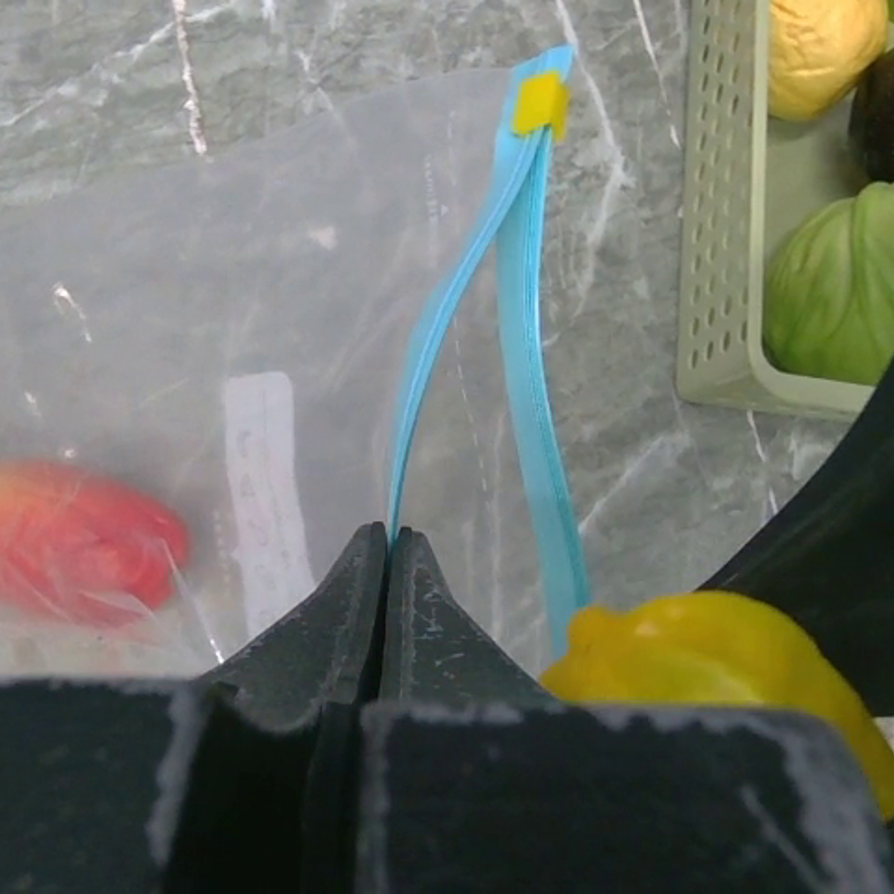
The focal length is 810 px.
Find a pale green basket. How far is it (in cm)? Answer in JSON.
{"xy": [753, 153], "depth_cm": 30.7}
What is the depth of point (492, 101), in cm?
38.2
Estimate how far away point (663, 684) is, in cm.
12.9
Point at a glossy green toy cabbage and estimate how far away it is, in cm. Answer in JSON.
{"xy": [846, 270], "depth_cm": 31.8}
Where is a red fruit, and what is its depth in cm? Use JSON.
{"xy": [28, 529], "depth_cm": 32.8}
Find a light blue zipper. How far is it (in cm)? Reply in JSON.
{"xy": [522, 153], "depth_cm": 17.5}
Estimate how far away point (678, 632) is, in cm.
13.5
